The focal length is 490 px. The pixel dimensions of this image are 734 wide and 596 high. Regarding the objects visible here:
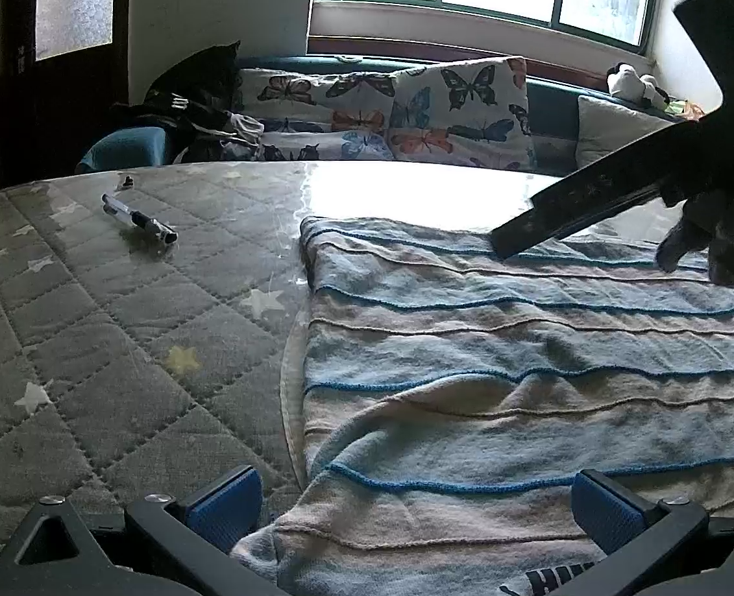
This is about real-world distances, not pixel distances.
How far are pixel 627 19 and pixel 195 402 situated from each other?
3.291 m

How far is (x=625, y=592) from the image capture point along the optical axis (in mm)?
56

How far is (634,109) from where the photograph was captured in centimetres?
180.8

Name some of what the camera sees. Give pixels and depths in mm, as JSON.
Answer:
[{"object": "towel", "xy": [544, 367], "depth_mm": 218}, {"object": "grey quilted star-print cover", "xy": [58, 354], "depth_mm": 210}, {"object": "pen", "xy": [139, 219], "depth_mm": 336}]

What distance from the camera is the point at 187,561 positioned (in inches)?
2.75

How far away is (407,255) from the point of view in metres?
0.300

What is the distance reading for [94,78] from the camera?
179.8cm

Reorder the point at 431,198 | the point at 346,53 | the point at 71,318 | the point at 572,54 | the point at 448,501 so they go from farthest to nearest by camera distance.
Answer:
the point at 572,54 → the point at 346,53 → the point at 431,198 → the point at 71,318 → the point at 448,501

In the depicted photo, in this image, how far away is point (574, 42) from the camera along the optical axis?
2.327m

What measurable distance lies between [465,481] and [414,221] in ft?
0.802

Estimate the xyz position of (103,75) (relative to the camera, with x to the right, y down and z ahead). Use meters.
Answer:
(-1.217, -1.039, 1.794)

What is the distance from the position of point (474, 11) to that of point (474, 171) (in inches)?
95.78

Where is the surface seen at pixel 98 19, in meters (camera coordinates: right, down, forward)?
(-1.395, -1.448, 1.866)

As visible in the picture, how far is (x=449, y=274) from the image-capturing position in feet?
0.955

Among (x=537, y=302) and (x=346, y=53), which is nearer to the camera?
(x=537, y=302)

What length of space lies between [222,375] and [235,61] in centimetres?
179.2

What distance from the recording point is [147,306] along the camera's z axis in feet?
0.823

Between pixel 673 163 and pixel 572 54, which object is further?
pixel 572 54
